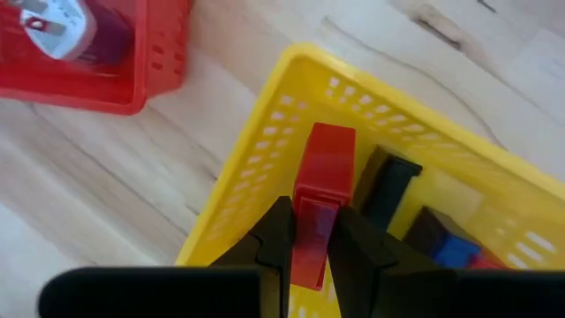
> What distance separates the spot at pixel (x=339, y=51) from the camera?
Roughly 149 mm from the viewpoint.
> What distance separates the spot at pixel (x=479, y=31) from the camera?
Roughly 137 mm from the viewpoint.
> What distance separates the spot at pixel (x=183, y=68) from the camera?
Roughly 160 mm from the viewpoint.
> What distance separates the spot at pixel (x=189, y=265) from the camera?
Roughly 125 mm from the viewpoint.
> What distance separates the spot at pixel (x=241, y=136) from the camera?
Roughly 107 mm from the viewpoint.
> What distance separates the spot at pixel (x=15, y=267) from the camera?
Roughly 217 mm from the viewpoint.
